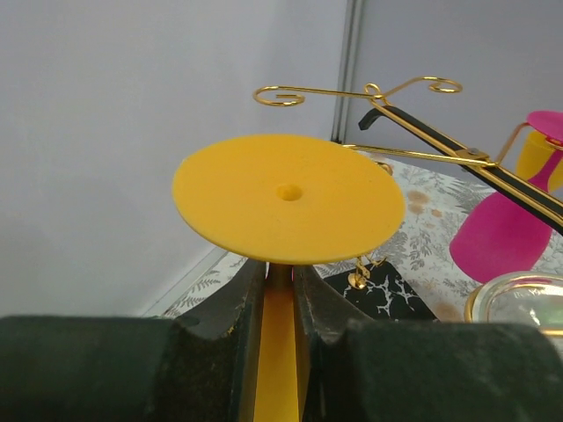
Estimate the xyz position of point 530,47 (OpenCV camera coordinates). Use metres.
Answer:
(0.452, -0.309, 0.618)

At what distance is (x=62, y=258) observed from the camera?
1.125 ft

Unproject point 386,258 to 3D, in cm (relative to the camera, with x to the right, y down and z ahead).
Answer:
(16.9, 7.0, 56.1)

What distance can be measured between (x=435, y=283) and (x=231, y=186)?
0.493 meters

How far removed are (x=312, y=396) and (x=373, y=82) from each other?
0.837 m

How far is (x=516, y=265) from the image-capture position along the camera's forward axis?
349 millimetres

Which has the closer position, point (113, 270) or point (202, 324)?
point (202, 324)

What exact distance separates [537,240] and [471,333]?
381 millimetres

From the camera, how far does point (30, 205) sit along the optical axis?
0.973 ft

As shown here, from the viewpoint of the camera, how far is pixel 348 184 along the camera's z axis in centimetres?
11.6

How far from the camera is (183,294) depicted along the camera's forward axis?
49.9 cm

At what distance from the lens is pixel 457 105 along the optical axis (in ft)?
2.400

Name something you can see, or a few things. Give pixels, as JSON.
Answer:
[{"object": "orange plastic wine glass", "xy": [289, 198]}]

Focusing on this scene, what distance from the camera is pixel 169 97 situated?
39.0 cm

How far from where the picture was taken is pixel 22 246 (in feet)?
0.996

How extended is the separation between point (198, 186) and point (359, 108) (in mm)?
818

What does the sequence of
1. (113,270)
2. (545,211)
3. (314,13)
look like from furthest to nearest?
1. (314,13)
2. (113,270)
3. (545,211)

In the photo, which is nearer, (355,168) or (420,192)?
(355,168)
